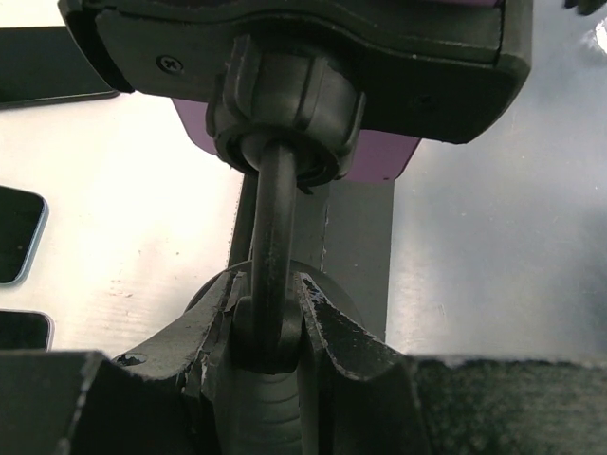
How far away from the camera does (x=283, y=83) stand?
84 millimetres

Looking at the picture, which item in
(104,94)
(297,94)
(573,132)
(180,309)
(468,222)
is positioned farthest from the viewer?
(573,132)

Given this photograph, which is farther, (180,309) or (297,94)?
(180,309)

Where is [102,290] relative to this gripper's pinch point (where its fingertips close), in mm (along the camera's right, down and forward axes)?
(-137, 27, 146)

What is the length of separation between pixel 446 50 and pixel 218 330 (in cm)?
7.6

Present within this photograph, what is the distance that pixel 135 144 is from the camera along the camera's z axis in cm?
33.7

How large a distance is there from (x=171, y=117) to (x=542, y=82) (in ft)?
1.597

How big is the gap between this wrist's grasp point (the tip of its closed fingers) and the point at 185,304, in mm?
188

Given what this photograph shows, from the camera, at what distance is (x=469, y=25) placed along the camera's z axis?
0.271 feet

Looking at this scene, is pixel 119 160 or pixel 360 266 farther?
pixel 360 266

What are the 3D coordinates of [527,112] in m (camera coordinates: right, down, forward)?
(0.279, -0.144, 0.533)

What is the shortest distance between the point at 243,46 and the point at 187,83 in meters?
0.024

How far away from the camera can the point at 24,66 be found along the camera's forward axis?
0.316 meters

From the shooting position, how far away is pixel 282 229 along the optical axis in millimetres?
94

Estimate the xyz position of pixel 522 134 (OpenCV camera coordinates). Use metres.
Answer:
(0.264, -0.113, 0.517)

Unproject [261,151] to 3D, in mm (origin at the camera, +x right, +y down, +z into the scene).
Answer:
(-10, -17, 93)

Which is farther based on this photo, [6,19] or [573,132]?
[573,132]

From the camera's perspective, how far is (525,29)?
0.084 metres

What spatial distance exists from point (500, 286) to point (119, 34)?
1.424ft

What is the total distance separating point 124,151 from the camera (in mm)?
332

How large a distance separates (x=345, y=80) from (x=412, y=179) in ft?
1.186

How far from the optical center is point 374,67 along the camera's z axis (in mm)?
87

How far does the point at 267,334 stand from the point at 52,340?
0.245 meters

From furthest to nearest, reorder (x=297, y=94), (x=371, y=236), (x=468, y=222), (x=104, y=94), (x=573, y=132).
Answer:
1. (x=573, y=132)
2. (x=468, y=222)
3. (x=371, y=236)
4. (x=104, y=94)
5. (x=297, y=94)

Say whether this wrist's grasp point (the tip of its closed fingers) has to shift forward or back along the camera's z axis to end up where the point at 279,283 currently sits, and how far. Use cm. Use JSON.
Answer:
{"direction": "back", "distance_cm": 5.0}

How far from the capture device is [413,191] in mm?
431

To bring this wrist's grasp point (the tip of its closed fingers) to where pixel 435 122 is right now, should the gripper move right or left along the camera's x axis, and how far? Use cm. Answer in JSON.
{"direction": "right", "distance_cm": 4.4}
